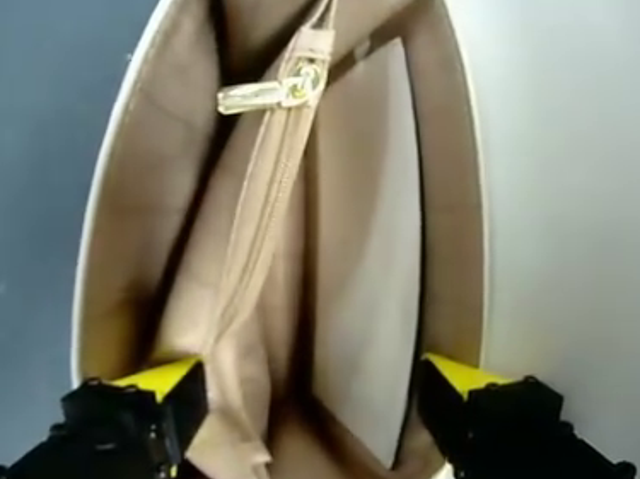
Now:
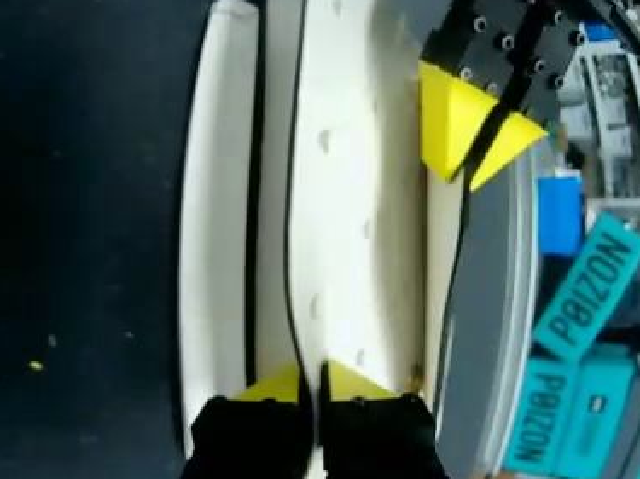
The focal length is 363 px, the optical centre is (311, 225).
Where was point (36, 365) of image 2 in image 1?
out of view
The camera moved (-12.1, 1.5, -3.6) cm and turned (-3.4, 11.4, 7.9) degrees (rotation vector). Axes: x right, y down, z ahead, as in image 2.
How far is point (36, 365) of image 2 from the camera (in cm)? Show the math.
Same point in image 1: out of view, so can't triangulate
Depth by eye ≈ 8.3 cm
